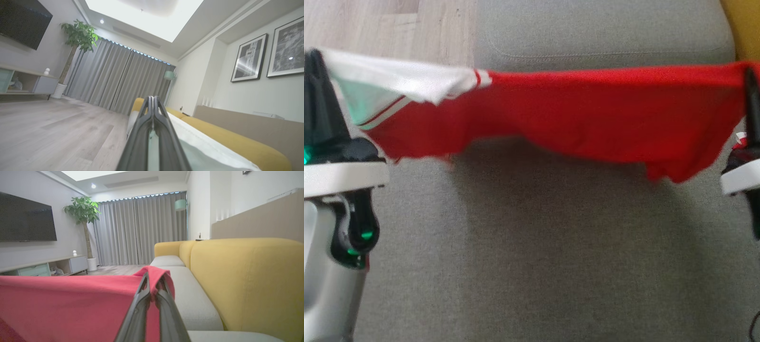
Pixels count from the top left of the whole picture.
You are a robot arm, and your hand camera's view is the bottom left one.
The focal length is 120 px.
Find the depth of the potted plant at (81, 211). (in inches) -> 110.3 in from the camera.
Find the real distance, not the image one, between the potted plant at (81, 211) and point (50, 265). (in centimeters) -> I get 145.4 cm.
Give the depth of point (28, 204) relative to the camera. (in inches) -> Maybe 72.5 in.
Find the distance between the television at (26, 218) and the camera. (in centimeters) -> Its depth is about 179.7 cm.
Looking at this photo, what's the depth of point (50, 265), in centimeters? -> I'd estimate 225.1 cm.
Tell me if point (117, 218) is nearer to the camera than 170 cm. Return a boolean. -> false
